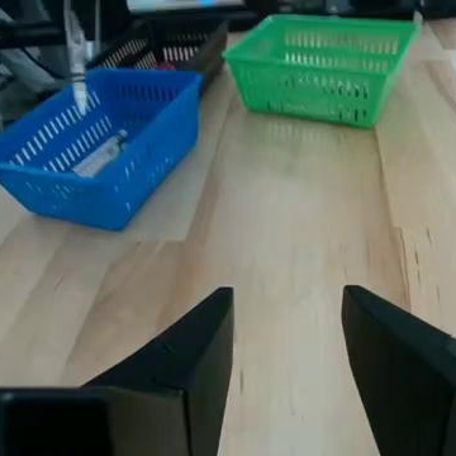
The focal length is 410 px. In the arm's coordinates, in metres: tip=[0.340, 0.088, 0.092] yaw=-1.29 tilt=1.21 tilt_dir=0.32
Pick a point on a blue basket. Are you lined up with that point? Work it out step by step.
Blue basket: pixel (143, 101)
Where the gripper would land if lowered straight down: (301, 451)
Error right in the image: about -0.118 m
Error up in the image: about 0.282 m
Image right, in the arm's axes = (cos(yaw), sin(yaw)) = (cos(-1.29), sin(-1.29)) = (0.277, -0.961)
Image up, in the arm's axes = (-sin(yaw), cos(yaw)) = (0.961, 0.277)
Move = error right * image right + error up * image up = -0.118 * (0.277, -0.961) + 0.282 * (0.961, 0.277) = (0.238, 0.192) m
Goal = tip + move = (0.340, 0.088) + (0.238, 0.192) = (0.578, 0.280) m
Length of the move = sqrt(0.238^2 + 0.192^2) = 0.306 m
Lined up (within 0.02 m)? 0.306 >= 0.02, so no
